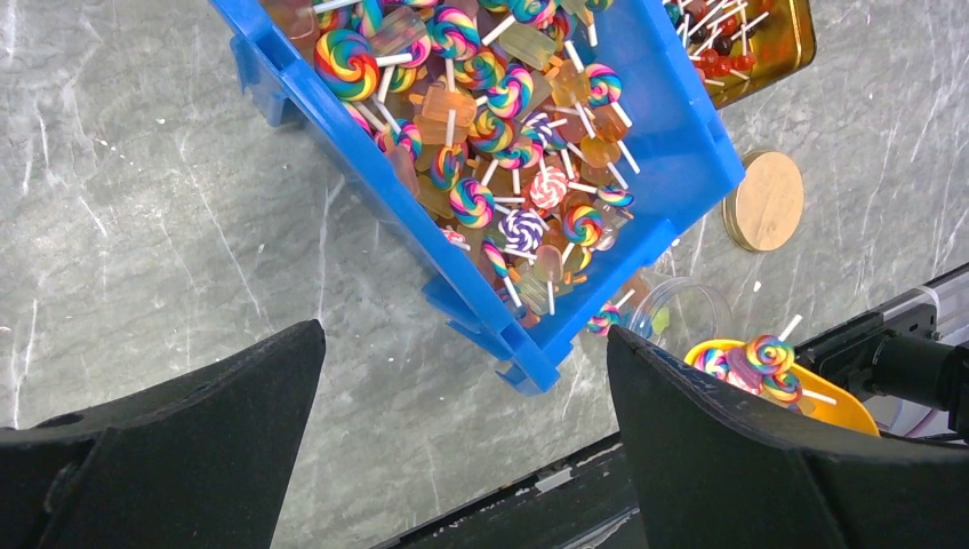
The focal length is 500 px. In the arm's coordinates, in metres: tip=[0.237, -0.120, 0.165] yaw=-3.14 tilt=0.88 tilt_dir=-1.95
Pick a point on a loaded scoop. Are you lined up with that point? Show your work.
Loaded scoop: pixel (840, 403)
Spot straight below the gripper: (363, 284)
Error right in the image ~ 0.272 m
Error up in the image ~ -0.072 m
Image right, in the arm's axes = (cos(yaw), sin(yaw)) = (cos(-3.14), sin(-3.14)) = (-1.000, -0.002)
Image up, in the arm's axes = (-sin(yaw), cos(yaw)) = (0.002, -1.000)
Move = error right * image right + error up * image up = 0.272 * (-1.000, -0.002) + (-0.072) * (0.002, -1.000) = (-0.272, 0.071) m
Target = tip + move = (0.237, -0.120) + (-0.272, 0.071) = (-0.035, -0.049) m
Distance to move = sqrt((-0.272)**2 + 0.071**2) = 0.281 m
Lined up (within 0.02 m)? 0.281 >= 0.02, so no
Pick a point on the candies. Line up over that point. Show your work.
Candies: pixel (503, 172)
Spot straight below the gripper: (363, 284)
Error right in the image ~ 0.073 m
Error up in the image ~ 0.066 m
Image right, in the arm's axes = (cos(yaw), sin(yaw)) = (cos(-3.14), sin(-3.14)) = (-1.000, -0.002)
Image up, in the arm's axes = (-sin(yaw), cos(yaw)) = (0.002, -1.000)
Move = error right * image right + error up * image up = 0.073 * (-1.000, -0.002) + 0.066 * (0.002, -1.000) = (-0.073, -0.066) m
Target = tip + move = (0.237, -0.120) + (-0.073, -0.066) = (0.164, -0.186) m
Distance to move = sqrt((-0.073)**2 + (-0.066)**2) = 0.098 m
Lined up to begin with (within 0.02 m)? 0.098 >= 0.02, so no
